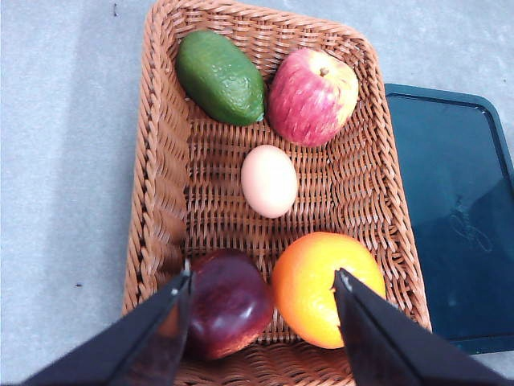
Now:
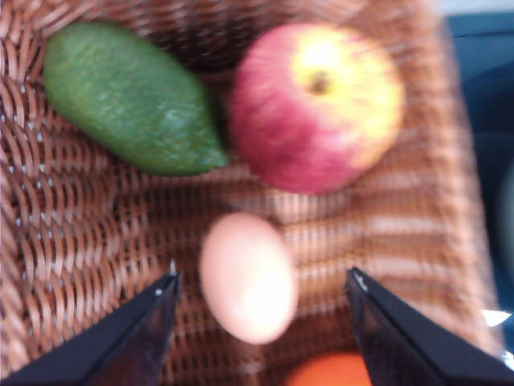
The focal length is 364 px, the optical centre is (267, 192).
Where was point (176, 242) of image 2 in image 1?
[222, 168]
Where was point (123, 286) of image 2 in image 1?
[186, 186]
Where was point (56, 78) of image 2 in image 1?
[191, 51]
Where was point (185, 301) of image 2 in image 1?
[223, 203]
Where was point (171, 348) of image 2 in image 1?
[211, 231]
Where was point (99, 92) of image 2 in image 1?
[213, 59]
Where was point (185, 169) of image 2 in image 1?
[242, 113]
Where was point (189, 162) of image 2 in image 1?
[246, 109]
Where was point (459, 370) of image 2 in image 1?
on the gripper
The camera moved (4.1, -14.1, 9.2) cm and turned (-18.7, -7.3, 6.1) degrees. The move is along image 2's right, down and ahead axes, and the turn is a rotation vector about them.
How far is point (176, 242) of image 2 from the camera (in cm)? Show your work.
Match in image 1: (222, 168)
Lens distortion: small
Corrected for the turn = (222, 168) rotated by (18.7, 7.3, -6.1) degrees = (258, 45)
Shift in y = 45 − 242 = -197 px
Pixels from centre = 45 − 192 = -147 px
Depth = (focal length × move down − pixels from centre × move ahead) ÷ shift = (364 × (-14.1) − (-147) × 9.2) ÷ (-197) = (-5132.4 − (-1352.4)) ÷ (-197) = -3780 ÷ (-197) = 19.2 cm
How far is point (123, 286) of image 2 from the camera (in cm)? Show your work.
Match in image 1: (186, 186)
Lens distortion: small
Corrected for the turn = (186, 186) rotated by (18.7, 7.3, -6.1) degrees = (224, 70)
Shift in y = 70 − 286 = -216 px
Pixels from centre = 70 − 192 = -122 px
Depth = (focal length × move down − pixels from centre × move ahead) ÷ shift = (364 × (-14.1) − (-122) × 9.2) ÷ (-216) = (-5132.4 − (-1122.4)) ÷ (-216) = -4010 ÷ (-216) = 18.6 cm
